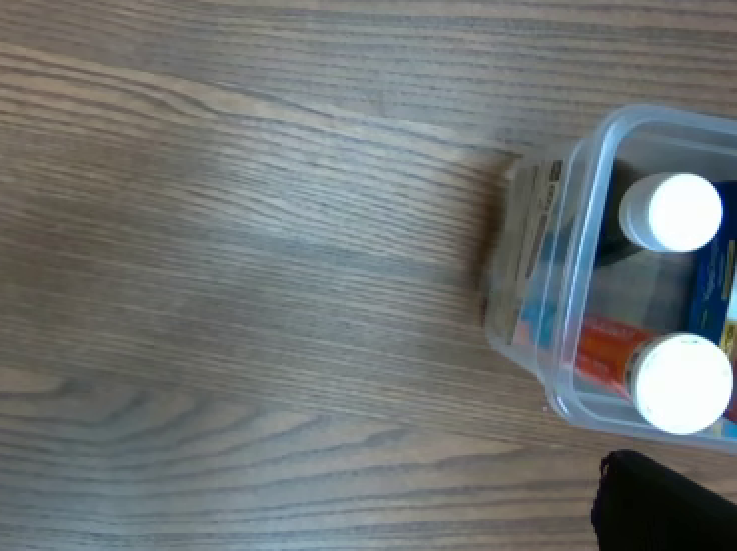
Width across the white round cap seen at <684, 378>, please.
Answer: approx. 3.6 cm
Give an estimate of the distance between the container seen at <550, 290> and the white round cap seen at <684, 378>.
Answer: approx. 6.1 cm
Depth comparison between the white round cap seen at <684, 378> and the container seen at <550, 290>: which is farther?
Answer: the container
